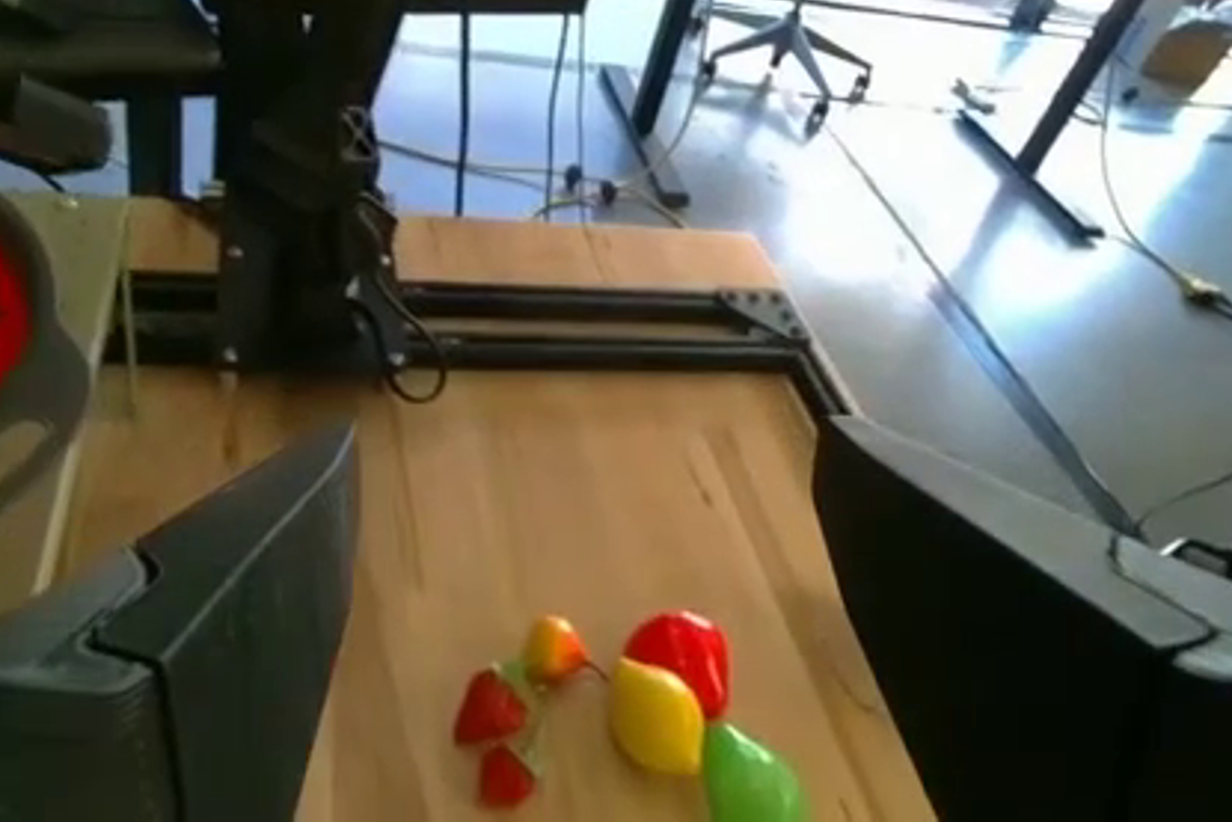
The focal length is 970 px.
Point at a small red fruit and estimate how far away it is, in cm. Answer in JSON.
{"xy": [491, 716], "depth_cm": 46.2}
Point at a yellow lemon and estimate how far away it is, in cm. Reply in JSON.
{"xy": [657, 722], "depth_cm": 46.7}
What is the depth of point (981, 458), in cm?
204.7
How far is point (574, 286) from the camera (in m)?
0.775
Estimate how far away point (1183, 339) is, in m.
2.600
